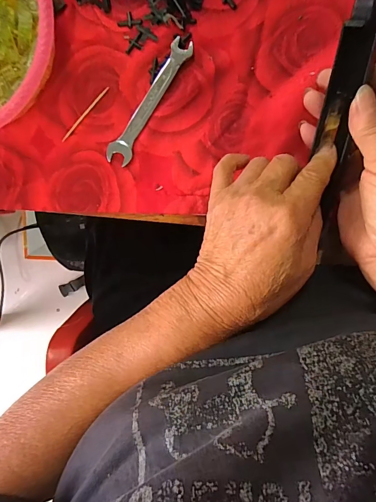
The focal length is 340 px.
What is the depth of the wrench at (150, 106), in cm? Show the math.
Opposite edges: (180, 38), (108, 162)
Actual size parallel to the image plane ≈ 12.4 cm
Size in the image = √((180 - 108)² + (162 - 38)²) = 143 px
Distance from the camera = focal length · actual size / size in the image = 340 · 12.4 / 143 = 29.5 cm
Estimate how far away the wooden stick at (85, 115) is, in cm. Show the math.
Opposite edges: (108, 86), (62, 142)
Actual size parallel to the image plane ≈ 6.4 cm
Size in the image = √((108 - 62)² + (142 - 86)²) = 72 px
Distance from the camera = focal length · actual size / size in the image = 340 · 6.4 / 72 = 30.2 cm
